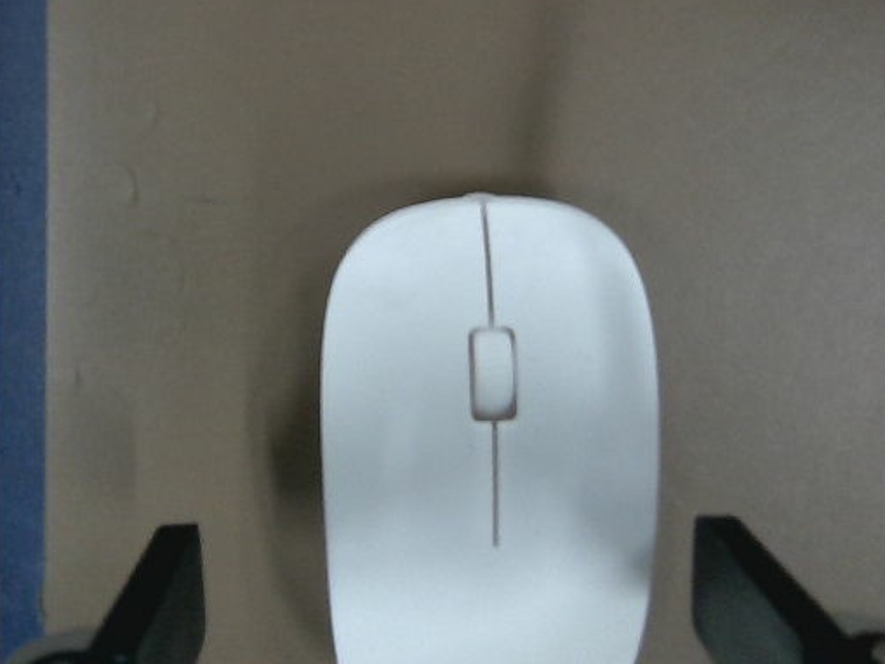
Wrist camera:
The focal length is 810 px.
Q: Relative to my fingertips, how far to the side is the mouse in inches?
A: 0.2 inches right.
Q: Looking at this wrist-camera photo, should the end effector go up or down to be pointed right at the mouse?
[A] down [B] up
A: B
